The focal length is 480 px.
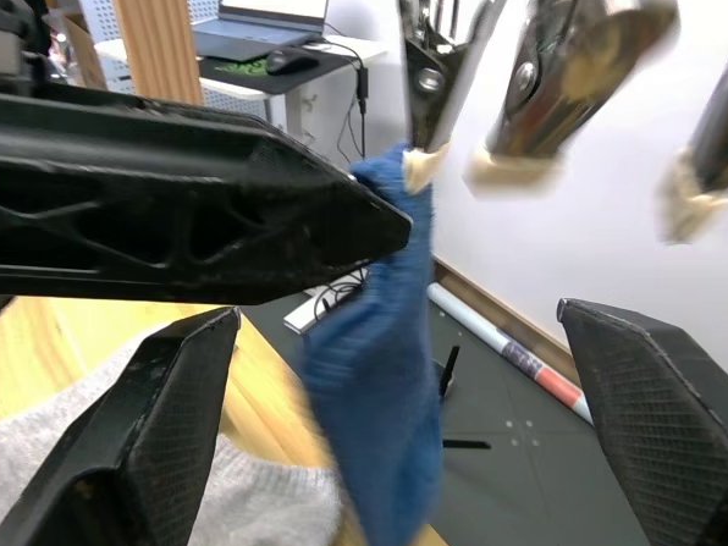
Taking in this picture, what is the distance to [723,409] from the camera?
0.062 metres

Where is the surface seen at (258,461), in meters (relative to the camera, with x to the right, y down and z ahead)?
(-0.052, 0.092, 0.234)

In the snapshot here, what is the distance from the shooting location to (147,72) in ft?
1.110

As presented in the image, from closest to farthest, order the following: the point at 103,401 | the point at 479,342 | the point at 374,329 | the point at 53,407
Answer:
the point at 103,401 → the point at 374,329 → the point at 53,407 → the point at 479,342

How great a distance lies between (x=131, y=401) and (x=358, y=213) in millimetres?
47

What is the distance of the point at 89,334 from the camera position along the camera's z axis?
1.043 ft

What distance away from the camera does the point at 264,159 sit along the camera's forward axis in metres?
0.074

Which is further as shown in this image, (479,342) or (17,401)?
(479,342)

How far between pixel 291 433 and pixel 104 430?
8.10 inches

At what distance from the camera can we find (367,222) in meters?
0.089

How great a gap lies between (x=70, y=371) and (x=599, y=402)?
1.004ft

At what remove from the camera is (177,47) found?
0.340 metres

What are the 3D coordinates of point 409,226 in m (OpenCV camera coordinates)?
(0.009, -0.009, 0.097)

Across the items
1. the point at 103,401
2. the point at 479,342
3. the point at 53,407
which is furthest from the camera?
the point at 479,342

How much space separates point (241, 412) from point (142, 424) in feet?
0.710

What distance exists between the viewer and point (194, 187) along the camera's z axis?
0.067m

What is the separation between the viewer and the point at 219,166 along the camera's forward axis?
69mm

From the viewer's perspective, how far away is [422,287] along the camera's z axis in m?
0.117

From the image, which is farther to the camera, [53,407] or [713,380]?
[53,407]

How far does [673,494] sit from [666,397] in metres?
0.013

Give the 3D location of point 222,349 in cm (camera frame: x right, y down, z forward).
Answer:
(-2.7, 1.5, 9.1)

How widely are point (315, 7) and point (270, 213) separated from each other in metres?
1.094
